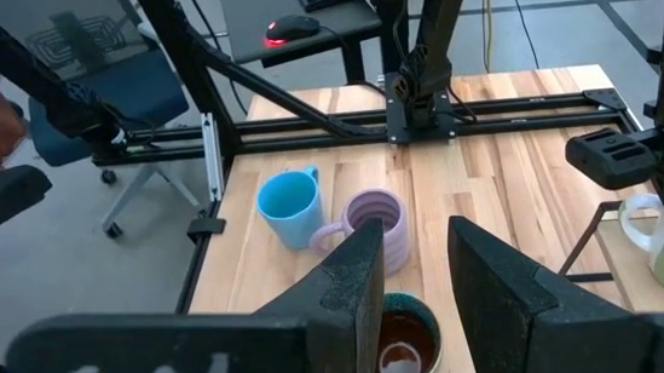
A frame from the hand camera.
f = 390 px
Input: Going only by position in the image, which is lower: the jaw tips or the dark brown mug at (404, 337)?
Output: The dark brown mug at (404, 337) is lower in the image.
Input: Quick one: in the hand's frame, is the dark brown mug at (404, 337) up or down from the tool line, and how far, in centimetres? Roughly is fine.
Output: Move 31 cm down.
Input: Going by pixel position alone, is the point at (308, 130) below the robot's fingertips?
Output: No.
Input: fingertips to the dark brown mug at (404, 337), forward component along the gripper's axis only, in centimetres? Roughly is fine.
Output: Looks like 27 cm.
